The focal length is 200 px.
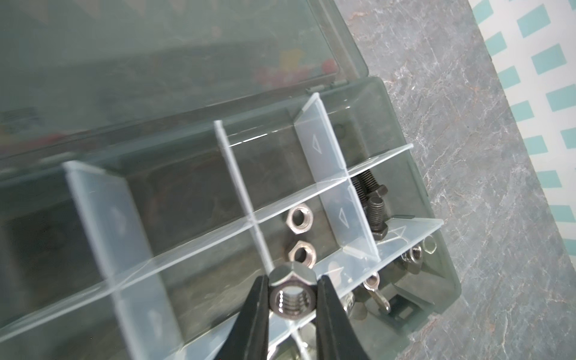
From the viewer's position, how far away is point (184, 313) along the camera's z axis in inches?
5.93

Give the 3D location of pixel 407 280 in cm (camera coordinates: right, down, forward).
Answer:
(12.2, 10.4, 21.1)

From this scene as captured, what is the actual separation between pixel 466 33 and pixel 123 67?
45.7cm

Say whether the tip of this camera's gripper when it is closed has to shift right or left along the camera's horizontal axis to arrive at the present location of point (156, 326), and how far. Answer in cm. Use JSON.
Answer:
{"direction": "left", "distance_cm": 8.0}

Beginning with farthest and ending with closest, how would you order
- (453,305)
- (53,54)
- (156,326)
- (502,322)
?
(502,322) > (453,305) > (53,54) > (156,326)

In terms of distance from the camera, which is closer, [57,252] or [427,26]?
[57,252]

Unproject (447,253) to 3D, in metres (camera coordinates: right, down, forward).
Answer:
(0.138, 0.066, 0.178)

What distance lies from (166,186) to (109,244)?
60 mm

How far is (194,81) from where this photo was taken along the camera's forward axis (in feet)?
0.58

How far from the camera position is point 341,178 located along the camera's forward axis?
0.15 m

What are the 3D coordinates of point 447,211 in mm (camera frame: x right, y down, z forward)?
(196, 43, 253)

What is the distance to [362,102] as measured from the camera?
20.6cm

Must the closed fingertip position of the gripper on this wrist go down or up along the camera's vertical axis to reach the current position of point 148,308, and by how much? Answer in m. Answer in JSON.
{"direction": "down", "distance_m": 0.023}

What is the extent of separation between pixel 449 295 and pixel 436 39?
1.027ft

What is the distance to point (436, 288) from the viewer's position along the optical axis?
188 mm

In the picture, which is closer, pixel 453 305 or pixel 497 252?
pixel 453 305

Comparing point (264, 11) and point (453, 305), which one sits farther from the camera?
point (453, 305)

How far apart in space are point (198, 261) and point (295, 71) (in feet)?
0.62

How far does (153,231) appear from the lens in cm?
15.1

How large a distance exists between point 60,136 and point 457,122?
0.42 metres

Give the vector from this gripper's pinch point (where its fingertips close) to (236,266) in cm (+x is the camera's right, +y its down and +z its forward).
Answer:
(-4.5, 2.1, 7.2)

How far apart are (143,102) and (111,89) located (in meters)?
0.02

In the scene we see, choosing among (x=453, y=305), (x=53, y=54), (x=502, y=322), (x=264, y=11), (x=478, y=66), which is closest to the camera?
(x=53, y=54)

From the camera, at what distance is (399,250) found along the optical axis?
0.497 ft

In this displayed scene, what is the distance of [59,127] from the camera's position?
14.3 centimetres

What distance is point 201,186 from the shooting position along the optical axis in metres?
0.17

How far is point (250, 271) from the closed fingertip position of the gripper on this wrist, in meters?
0.09
